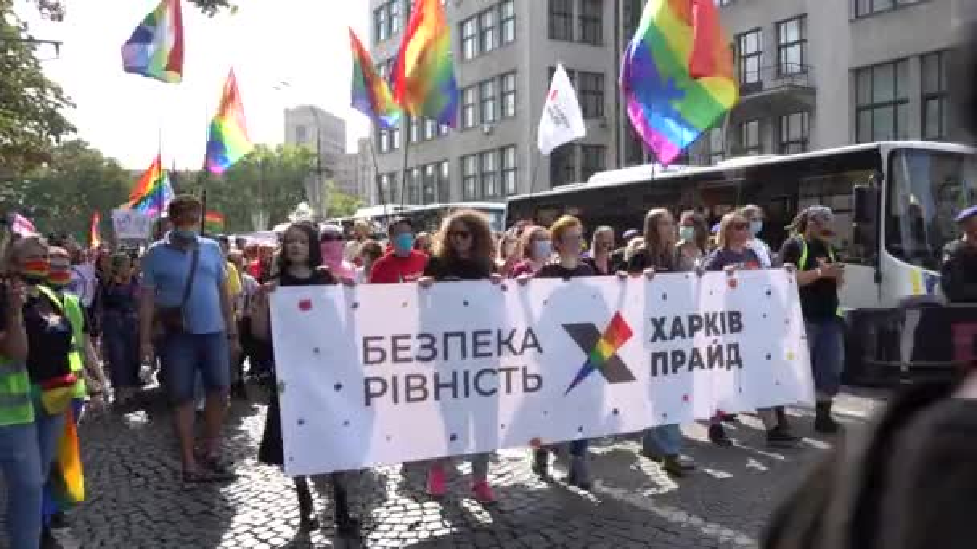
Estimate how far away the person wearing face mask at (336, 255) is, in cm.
605.9
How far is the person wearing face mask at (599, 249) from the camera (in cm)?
711.7
